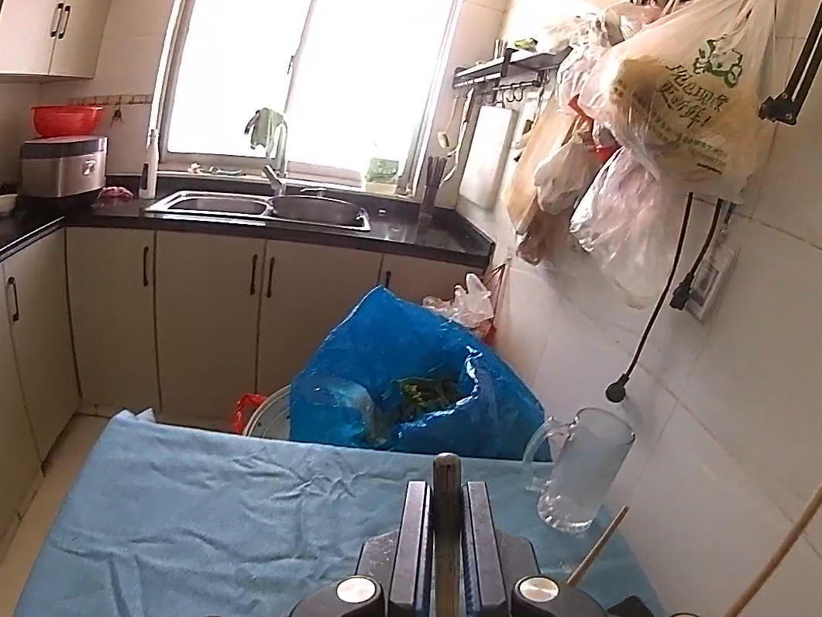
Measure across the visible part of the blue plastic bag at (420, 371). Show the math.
Actual size ≈ 39.4 cm
Edge pixels: (310, 361), (522, 382)
Apparent size = sqrt((522 - 310)^2 + (382 - 361)^2) = 213 px
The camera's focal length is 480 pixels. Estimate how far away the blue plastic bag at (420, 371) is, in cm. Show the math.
Depth = focal length * actual size / apparent size = 480 * 39.4 / 213 = 88.8 cm
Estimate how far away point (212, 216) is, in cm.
129.4
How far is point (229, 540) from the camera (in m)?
0.444
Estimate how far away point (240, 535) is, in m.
0.454
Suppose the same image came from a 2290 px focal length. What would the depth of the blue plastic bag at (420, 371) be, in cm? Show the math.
Depth = focal length * actual size / apparent size = 2290 * 39.4 / 213 = 423.6 cm
